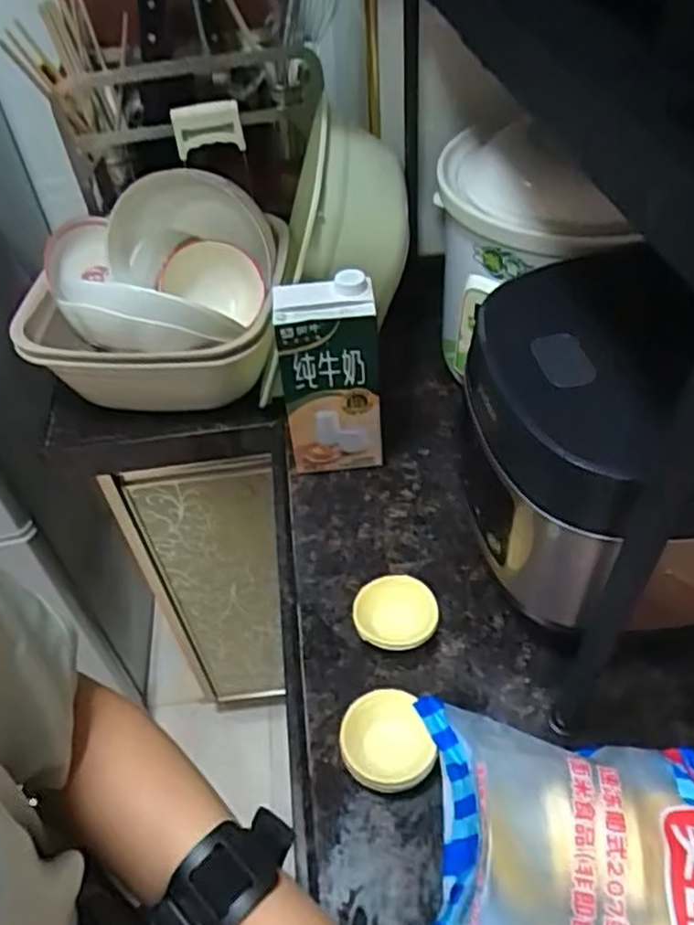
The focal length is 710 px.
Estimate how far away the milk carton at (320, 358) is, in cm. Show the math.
Edge pixels: (320, 281), (345, 470)
Physical span ≈ 17.9 cm
Span in pixels = sqrt((345 - 320)^2 + (470 - 281)^2) = 191 px
Distance from the camera = focal length * physical span / span in pixels = 710 * 17.9 / 191 = 66.5 cm
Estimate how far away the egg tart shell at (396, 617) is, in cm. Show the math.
Edge pixels: (351, 613), (439, 613)
Physical span ≈ 7.4 cm
Span in pixels = 439 - 351 = 88 px
Distance from the camera = focal length * physical span / span in pixels = 710 * 7.4 / 88 = 59.7 cm
